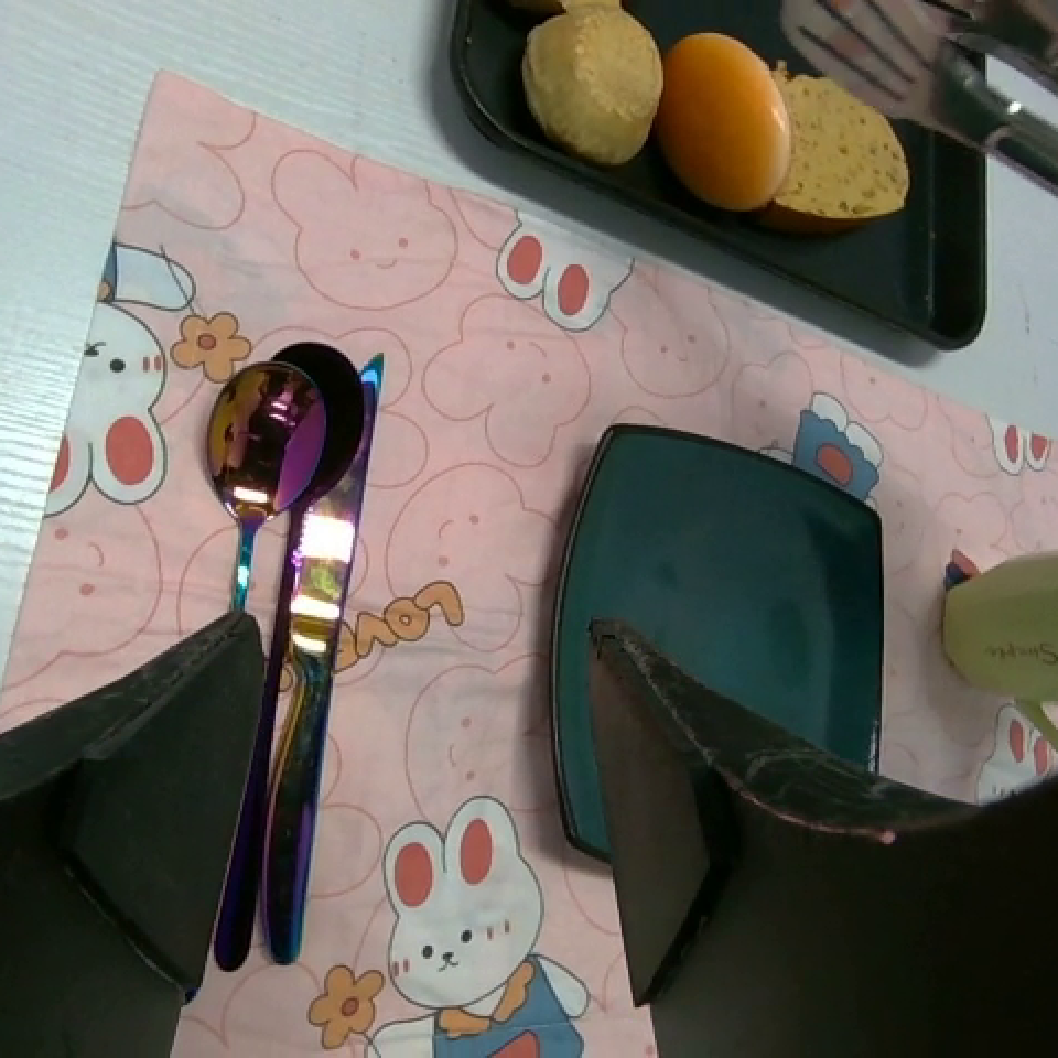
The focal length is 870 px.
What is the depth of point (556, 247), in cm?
37.8
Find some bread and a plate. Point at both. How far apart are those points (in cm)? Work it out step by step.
Bread: at (594, 82), depth: about 35.4 cm
Plate: at (735, 618), depth: about 37.8 cm
Offset in the image plane: about 23.2 cm
Depth offset = 37.8 - 35.4 = 2.4 cm
Distance = sqrt(offset in the image plane^2 + depth offset^2) = sqrt(23.2^2 + 2.4^2) = 23.3 cm
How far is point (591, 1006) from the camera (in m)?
0.34
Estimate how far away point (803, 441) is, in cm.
43.6
